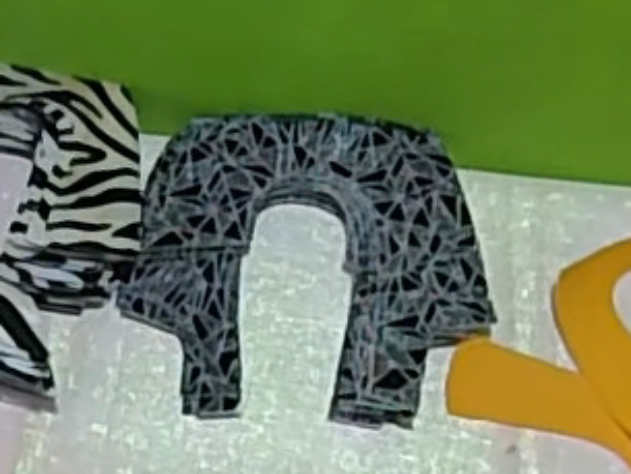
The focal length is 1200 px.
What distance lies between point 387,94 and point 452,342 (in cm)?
15.2

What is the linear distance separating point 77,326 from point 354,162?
188 millimetres

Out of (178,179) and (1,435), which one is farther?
(178,179)

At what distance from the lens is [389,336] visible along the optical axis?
2.127 feet

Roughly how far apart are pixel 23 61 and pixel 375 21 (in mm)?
213

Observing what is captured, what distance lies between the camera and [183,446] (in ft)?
2.079

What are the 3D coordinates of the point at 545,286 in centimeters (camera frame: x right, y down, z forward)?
(13.1, 2.9, 72.4)

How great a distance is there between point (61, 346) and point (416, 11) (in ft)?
0.878

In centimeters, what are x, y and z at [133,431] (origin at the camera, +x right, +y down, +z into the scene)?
(-9.7, 10.4, 63.4)

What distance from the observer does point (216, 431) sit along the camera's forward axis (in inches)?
25.20

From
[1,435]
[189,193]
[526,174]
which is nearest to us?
[1,435]

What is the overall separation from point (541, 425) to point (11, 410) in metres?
0.283

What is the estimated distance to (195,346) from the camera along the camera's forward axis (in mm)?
662

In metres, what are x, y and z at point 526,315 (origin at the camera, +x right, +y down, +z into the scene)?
(0.119, 0.045, 0.712)

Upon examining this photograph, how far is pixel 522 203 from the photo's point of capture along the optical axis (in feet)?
2.501

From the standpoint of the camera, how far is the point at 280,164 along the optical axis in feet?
2.344

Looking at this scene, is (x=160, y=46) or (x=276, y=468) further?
(x=160, y=46)

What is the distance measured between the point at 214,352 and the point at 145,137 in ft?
0.471

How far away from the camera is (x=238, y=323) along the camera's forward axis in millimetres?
671

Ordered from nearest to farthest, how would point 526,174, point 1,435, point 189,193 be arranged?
point 1,435, point 189,193, point 526,174

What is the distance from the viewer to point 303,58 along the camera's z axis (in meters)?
0.708

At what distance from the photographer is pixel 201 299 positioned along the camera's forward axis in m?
0.674

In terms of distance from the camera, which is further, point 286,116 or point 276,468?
point 286,116
